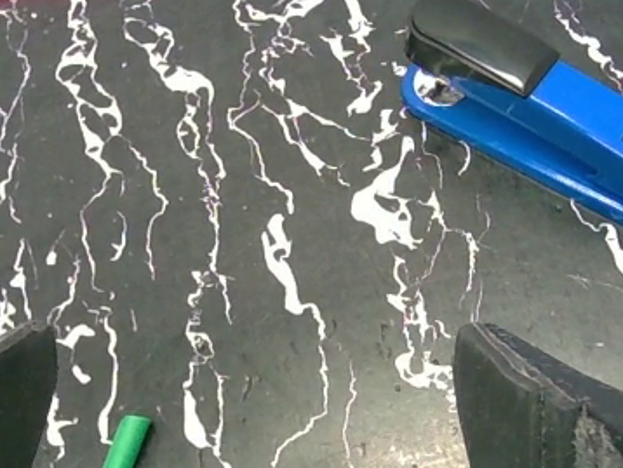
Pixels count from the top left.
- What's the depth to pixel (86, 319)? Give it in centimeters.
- Depth: 33.4 centimeters.
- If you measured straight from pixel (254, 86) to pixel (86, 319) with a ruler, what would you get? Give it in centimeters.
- That's roughly 15.1 centimeters.
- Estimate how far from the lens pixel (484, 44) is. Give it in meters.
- 0.284 meters.
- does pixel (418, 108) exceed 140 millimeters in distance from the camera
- yes
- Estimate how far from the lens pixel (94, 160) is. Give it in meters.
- Its depth is about 0.374 meters.
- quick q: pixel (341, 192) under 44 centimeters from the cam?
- yes
